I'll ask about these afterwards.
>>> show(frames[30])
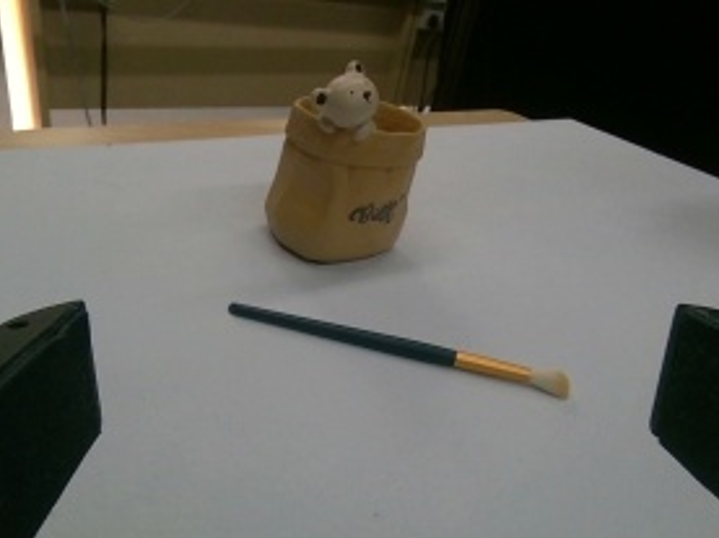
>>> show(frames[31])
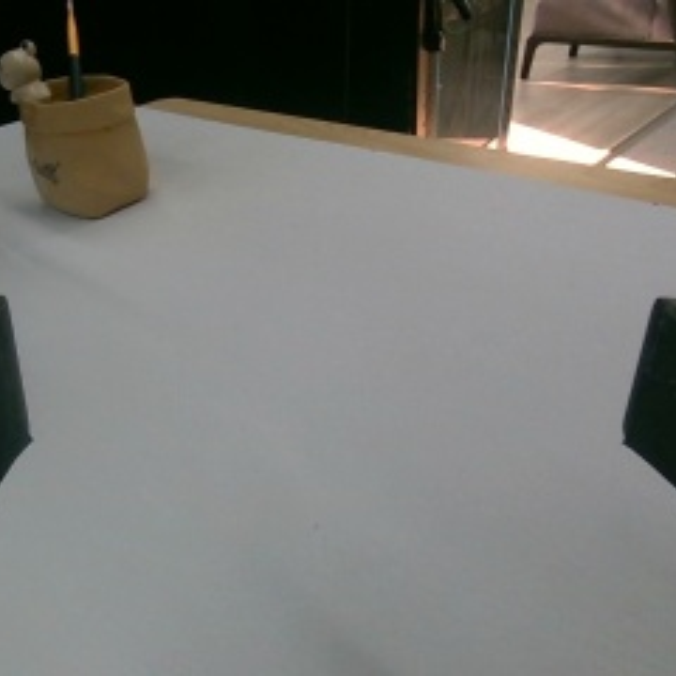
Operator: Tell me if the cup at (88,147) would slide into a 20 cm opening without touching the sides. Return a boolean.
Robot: True
